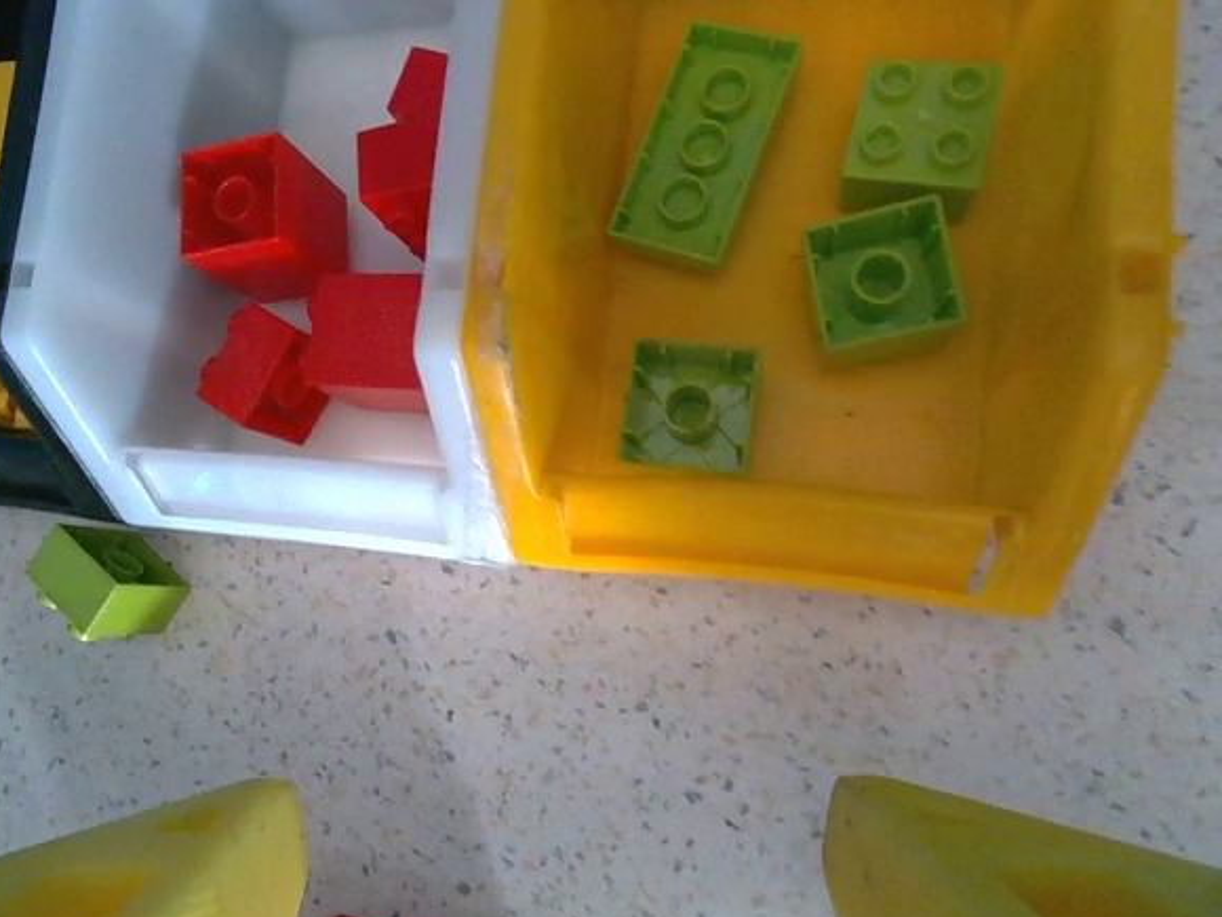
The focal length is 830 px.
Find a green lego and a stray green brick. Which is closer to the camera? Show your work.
Green lego: pixel (681, 201), depth ≈ 22.3 cm
Stray green brick: pixel (881, 264), depth ≈ 19.8 cm
Compare the depths: 19.8 < 22.3
Closer: stray green brick
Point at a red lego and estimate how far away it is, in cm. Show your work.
Pixel: (264, 216)
Edges: (182, 217), (346, 217)
Apparent size = 346 - 182 = 164 px
Real size ≈ 4.7 cm
Depth = focal length * real size / apparent size = 830 * 4.7 / 164 = 23.8 cm
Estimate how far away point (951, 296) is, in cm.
19.2
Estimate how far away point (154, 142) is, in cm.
22.6
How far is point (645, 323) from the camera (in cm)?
23.0
